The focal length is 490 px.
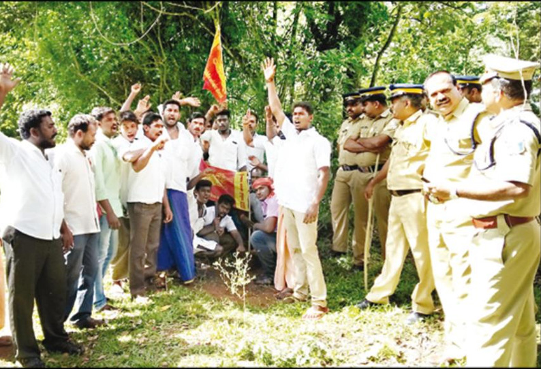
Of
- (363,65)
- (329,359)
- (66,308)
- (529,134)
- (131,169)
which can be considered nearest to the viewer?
(529,134)

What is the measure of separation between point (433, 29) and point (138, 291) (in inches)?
176

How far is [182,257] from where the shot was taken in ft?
18.9

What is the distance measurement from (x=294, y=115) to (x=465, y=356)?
2.65 metres

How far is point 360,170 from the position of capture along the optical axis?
6.01 m

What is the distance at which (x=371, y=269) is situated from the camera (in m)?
6.14

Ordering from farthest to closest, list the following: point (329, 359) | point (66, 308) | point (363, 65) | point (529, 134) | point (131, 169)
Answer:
point (363, 65) → point (131, 169) → point (66, 308) → point (329, 359) → point (529, 134)

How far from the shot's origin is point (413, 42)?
272 inches

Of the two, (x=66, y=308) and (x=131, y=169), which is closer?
(x=66, y=308)

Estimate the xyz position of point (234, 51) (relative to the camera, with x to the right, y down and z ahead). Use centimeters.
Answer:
(-43, -158, 584)

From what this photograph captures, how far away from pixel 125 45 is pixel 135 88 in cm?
72

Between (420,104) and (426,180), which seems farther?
(420,104)

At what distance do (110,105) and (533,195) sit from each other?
17.5ft

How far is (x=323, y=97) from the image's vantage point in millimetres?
6707

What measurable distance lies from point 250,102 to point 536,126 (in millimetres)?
4232

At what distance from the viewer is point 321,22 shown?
5699mm

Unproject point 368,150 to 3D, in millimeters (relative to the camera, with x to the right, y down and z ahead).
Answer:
(1121, -384, 5590)

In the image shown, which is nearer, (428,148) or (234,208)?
(428,148)

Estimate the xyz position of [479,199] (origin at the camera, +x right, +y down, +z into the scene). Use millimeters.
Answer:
(1300, 91, 3055)

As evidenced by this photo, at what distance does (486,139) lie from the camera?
339cm

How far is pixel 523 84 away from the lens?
3.15 m

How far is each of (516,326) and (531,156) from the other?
3.46 ft

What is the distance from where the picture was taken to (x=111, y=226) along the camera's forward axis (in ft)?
16.1
